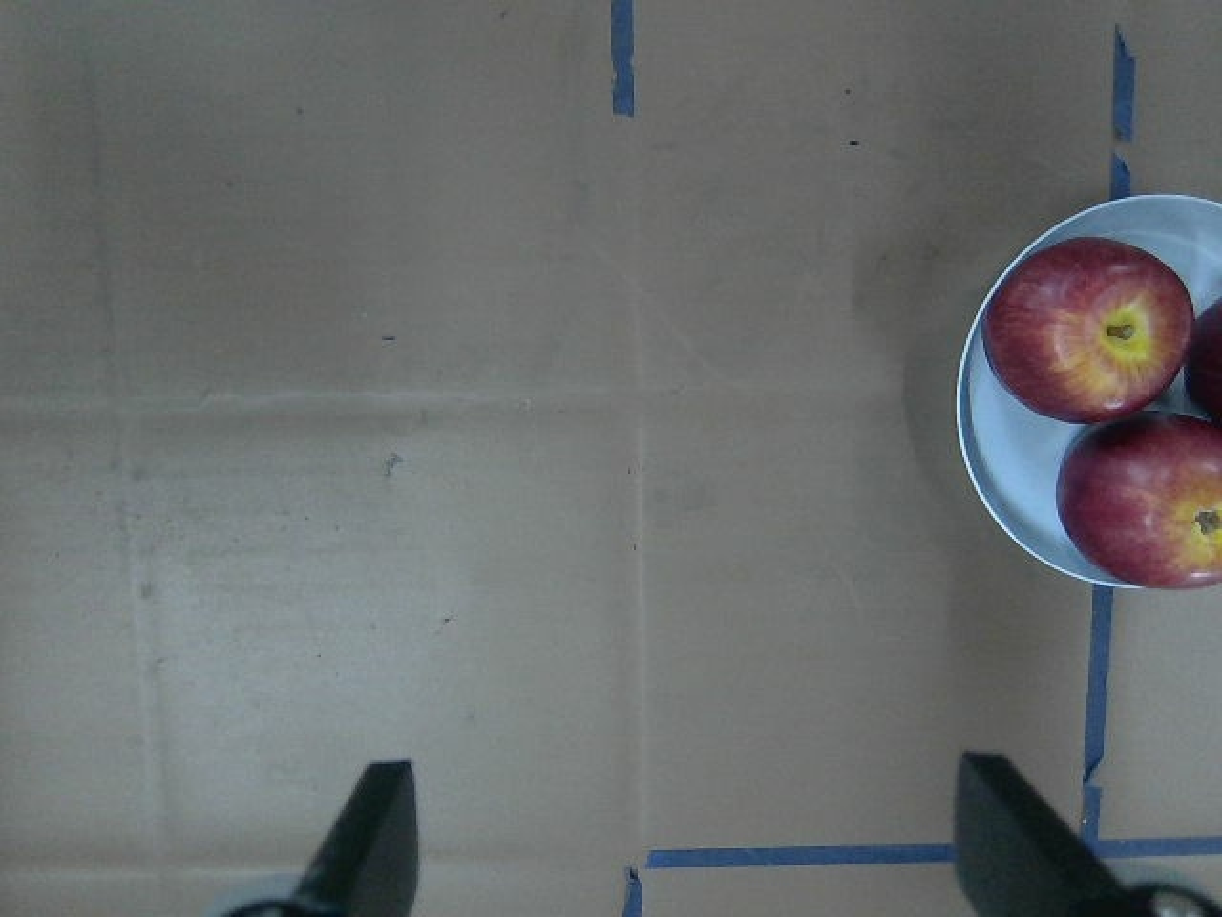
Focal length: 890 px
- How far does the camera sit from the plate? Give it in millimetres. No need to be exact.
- About 422 millimeters.
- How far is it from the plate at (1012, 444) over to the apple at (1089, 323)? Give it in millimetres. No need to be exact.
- About 81 millimeters.
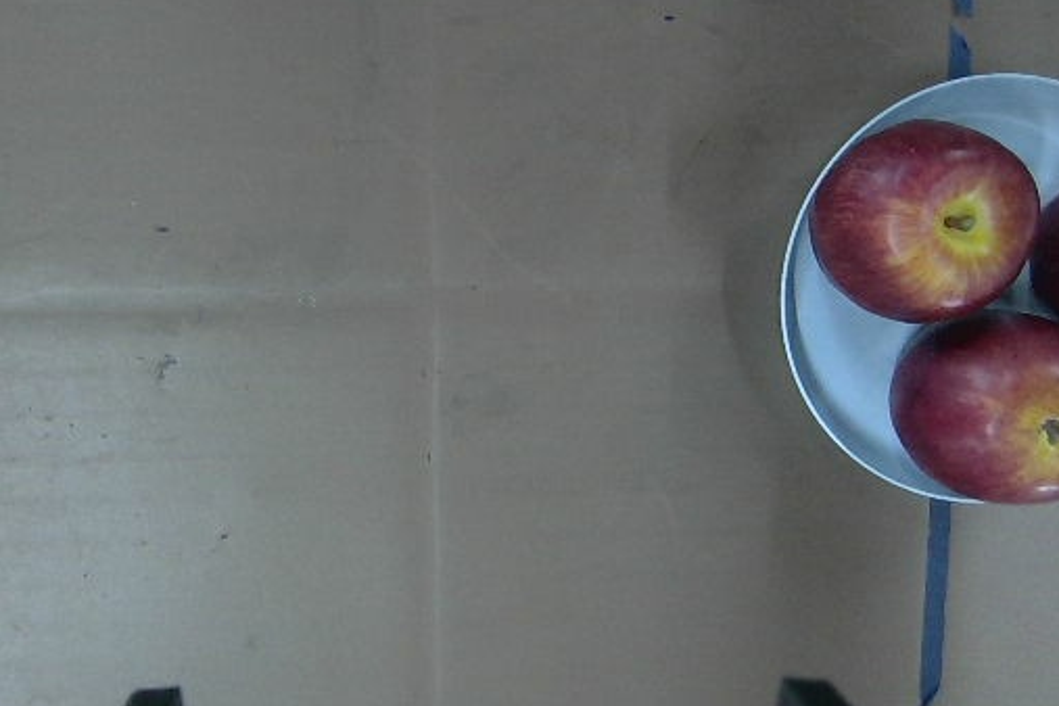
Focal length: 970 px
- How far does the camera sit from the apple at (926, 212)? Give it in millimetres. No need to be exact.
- About 357 millimeters.
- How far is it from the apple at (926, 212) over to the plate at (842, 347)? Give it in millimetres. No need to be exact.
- About 82 millimeters.
